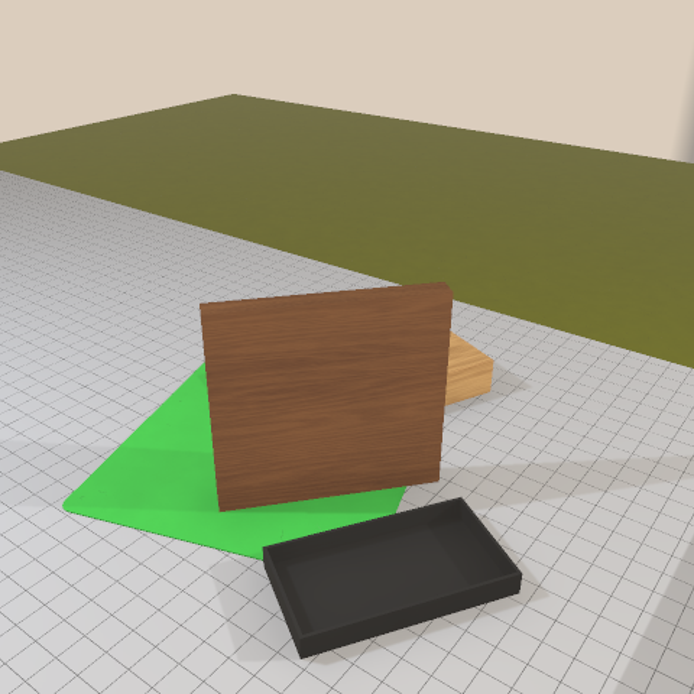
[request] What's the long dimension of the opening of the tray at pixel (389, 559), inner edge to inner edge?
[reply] 15.4 cm
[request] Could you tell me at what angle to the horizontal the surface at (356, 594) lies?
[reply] 0°
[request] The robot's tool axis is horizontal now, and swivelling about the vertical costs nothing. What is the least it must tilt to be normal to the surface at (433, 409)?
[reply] 0°
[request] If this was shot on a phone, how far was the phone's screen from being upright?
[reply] 28°
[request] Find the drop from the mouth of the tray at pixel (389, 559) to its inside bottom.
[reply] 1.6 cm
